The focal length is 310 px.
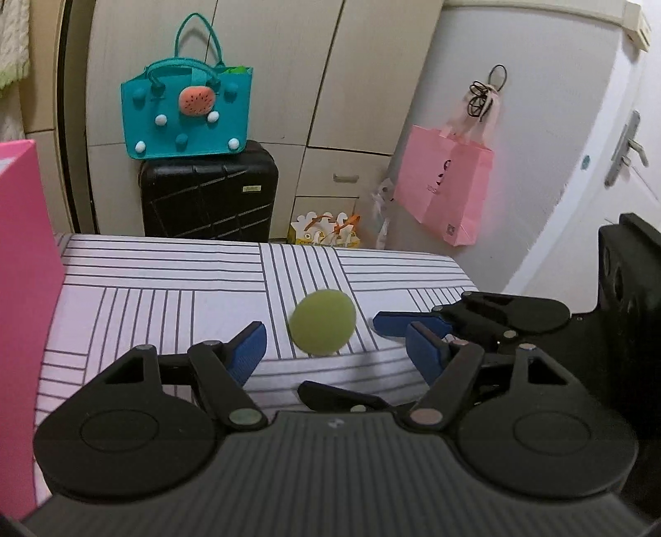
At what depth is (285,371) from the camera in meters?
0.185

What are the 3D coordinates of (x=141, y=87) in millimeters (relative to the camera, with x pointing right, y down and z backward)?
(-403, -378, -481)

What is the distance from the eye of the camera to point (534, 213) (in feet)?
1.918

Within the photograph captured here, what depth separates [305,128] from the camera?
90.3 centimetres

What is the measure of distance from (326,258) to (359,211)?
0.909 meters

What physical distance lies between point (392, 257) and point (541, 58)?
68.3cm

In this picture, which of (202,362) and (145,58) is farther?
(145,58)

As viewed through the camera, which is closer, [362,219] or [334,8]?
[334,8]

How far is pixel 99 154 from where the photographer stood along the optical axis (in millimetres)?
670

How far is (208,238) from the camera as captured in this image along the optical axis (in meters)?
0.766

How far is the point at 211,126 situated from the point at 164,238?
1.616ft

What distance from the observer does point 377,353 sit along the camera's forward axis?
0.705ft

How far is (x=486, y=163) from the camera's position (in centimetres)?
64.6

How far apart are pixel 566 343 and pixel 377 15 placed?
0.991 meters

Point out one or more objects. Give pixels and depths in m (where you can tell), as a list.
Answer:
- open pink box [24,330]
- striped bed sheet [164,289]: 0.204 m
- black suitcase [206,194]: 0.683 m
- teal felt bag [185,115]: 0.571 m
- pink paper bag [446,186]: 0.761 m
- green soft ball [322,323]: 0.186 m

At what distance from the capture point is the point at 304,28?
672mm

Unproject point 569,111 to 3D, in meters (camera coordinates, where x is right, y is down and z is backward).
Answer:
(0.522, -0.335, -0.452)

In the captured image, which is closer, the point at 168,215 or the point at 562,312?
the point at 562,312
